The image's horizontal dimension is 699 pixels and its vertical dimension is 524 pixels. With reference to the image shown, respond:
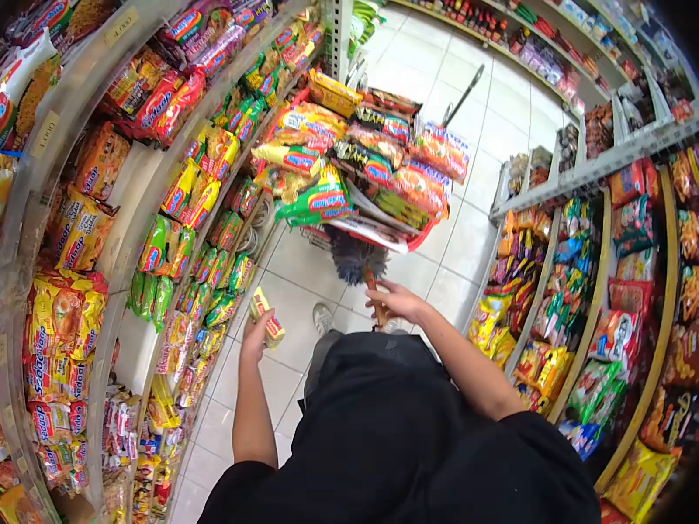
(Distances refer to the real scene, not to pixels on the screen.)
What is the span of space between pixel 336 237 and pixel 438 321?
0.376 m

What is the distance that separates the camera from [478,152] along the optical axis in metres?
1.396

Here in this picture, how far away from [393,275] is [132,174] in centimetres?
116.7

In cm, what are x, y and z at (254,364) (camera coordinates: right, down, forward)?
(-18.6, 20.4, 48.5)

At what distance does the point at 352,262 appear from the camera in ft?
2.109

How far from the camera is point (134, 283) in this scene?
507 millimetres

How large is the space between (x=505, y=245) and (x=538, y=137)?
111.1 cm

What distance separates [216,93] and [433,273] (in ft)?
3.975

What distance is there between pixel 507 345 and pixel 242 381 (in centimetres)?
100.5

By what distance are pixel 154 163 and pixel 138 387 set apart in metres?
0.656

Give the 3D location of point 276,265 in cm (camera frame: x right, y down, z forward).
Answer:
(-35.0, 1.7, 126.9)

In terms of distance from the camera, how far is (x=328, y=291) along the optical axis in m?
1.265

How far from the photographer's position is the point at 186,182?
46.3 centimetres

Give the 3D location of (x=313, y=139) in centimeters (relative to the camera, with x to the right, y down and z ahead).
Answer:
(-5.9, -21.4, 43.3)

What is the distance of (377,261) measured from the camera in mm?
664

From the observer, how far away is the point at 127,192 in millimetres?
362

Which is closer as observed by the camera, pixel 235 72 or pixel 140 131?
pixel 140 131

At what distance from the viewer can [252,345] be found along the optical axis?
1.662 feet

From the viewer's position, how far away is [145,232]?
0.397 metres
